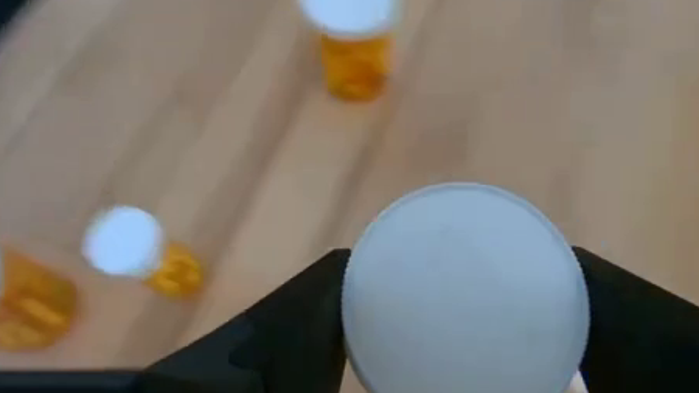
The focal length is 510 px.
Tell me: the spot at 390,230 or the spot at 236,205, which is nearer the camera?
The spot at 390,230

Tell me: the spot at 372,236 or the spot at 25,233, which is nearer the camera?
The spot at 372,236

Tell me: the spot at 510,348 or the spot at 600,48, which is nearer the camera?
The spot at 510,348

